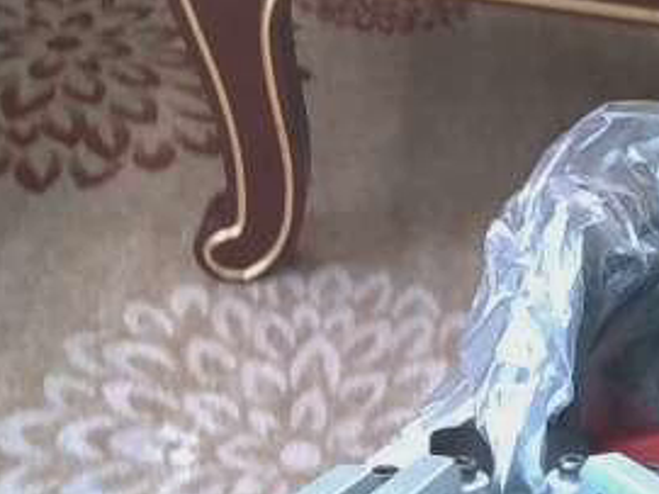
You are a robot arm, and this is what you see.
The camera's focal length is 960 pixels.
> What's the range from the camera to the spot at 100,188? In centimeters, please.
96.5
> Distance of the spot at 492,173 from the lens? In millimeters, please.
1034
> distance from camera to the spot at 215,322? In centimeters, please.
83.8
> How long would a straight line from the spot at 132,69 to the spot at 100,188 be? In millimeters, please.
232
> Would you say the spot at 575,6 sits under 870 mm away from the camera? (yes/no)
yes
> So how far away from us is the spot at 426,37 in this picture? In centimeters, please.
126.5
